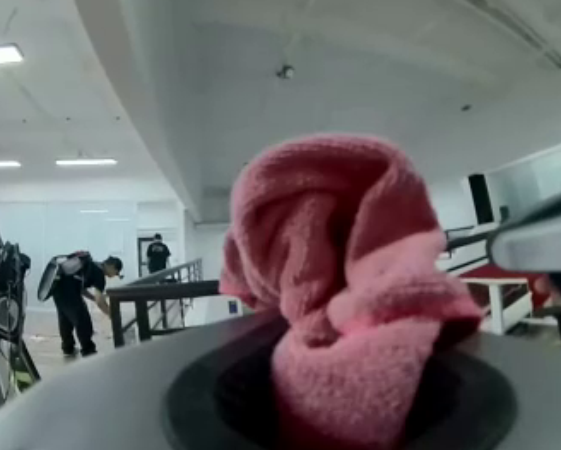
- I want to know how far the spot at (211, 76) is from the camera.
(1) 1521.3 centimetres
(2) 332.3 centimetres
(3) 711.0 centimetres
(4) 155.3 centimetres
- 2
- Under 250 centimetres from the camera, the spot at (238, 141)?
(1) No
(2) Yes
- 1
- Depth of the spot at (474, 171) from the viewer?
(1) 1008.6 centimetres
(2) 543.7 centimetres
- 2
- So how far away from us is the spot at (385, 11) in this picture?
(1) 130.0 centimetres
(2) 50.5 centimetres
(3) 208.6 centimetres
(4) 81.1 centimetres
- 3
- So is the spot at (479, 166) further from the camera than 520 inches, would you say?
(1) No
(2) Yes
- 1
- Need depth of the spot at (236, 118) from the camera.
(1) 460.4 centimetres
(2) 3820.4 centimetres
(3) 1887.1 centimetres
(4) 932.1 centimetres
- 1
